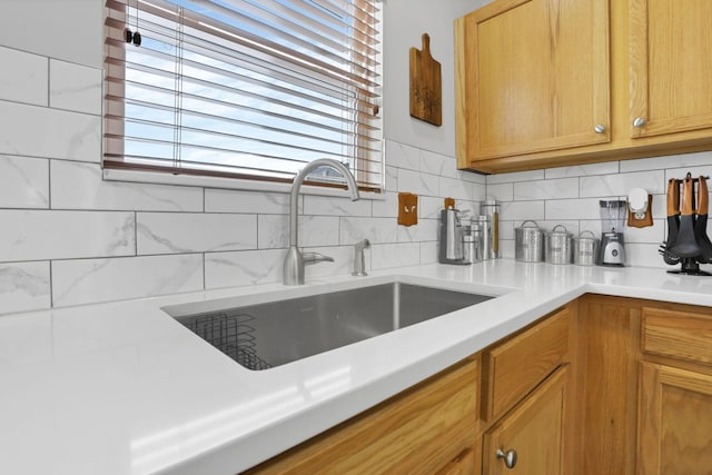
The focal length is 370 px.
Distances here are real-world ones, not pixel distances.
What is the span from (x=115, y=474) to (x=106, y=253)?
702 millimetres

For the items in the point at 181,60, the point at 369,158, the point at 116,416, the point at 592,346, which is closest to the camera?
the point at 116,416

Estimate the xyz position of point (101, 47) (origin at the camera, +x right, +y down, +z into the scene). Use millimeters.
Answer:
(-558, -418, 810)

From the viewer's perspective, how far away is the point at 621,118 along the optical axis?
1383 mm

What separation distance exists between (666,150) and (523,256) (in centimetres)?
69

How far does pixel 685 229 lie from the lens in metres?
1.33

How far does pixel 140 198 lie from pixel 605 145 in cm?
159

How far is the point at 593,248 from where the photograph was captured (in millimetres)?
1614

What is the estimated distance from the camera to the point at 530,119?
1.61 meters

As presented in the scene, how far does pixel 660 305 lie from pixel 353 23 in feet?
4.56

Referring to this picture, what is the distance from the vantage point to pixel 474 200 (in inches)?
76.4

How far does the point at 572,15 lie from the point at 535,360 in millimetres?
1391

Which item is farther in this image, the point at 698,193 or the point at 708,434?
the point at 698,193

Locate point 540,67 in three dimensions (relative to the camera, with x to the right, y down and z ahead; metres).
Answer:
(0.78, -0.72, 1.57)

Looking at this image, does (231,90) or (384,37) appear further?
(384,37)

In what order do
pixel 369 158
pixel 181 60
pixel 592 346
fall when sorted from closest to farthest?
pixel 181 60 → pixel 592 346 → pixel 369 158

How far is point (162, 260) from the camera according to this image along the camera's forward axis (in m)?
0.89

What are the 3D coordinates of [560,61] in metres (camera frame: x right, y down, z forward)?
(0.84, -0.72, 1.51)

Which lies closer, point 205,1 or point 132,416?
point 132,416

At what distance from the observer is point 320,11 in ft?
4.17

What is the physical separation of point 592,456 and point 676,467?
211 millimetres

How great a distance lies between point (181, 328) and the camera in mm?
623

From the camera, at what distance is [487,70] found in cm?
173
